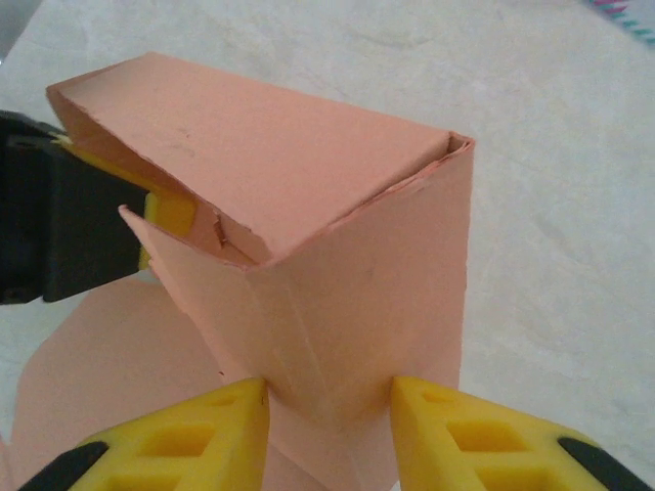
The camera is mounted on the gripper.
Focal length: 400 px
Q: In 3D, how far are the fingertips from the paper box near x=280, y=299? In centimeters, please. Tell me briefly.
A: Straight-line range from the fingertips to the paper box near x=280, y=299: 4.3 centimeters.
